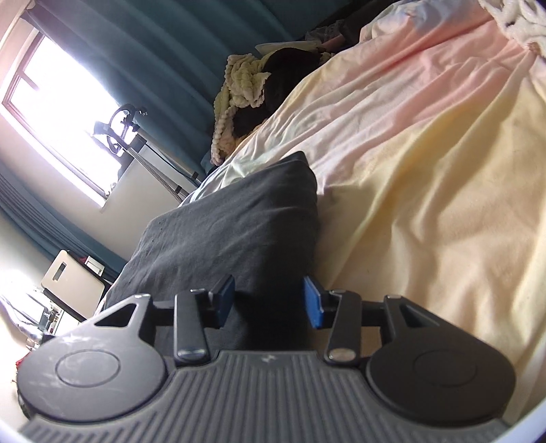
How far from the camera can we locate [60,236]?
1.474 meters

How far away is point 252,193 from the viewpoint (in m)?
0.207

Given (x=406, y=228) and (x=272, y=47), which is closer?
(x=406, y=228)

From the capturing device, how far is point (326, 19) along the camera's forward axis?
3.864 feet

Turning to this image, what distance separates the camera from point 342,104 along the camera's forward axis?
0.333 metres

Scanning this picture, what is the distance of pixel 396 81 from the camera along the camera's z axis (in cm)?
26.7

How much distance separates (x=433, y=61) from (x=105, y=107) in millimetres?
1764

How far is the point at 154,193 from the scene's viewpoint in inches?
63.08

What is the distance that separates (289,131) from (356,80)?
140 mm

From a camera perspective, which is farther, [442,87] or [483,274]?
[442,87]

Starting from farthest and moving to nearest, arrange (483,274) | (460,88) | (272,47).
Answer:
(272,47) → (460,88) → (483,274)

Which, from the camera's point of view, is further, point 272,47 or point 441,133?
point 272,47

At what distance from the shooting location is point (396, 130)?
227mm

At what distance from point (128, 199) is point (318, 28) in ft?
5.333

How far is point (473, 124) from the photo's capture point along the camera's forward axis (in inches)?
5.60

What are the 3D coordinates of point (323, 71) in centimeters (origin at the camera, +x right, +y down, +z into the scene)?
(10.2, -26.8, 39.6)

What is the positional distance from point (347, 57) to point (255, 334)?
1.431 feet

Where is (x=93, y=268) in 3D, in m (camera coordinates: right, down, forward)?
(-1.230, 0.339, 1.494)

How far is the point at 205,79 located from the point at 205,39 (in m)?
0.252

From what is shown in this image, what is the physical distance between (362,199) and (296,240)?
7.3cm

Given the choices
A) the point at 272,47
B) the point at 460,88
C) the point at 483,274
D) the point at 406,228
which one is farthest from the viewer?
the point at 272,47

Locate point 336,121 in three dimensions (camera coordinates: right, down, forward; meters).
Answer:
(0.094, -0.133, 0.317)

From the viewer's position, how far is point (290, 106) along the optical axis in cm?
43.3
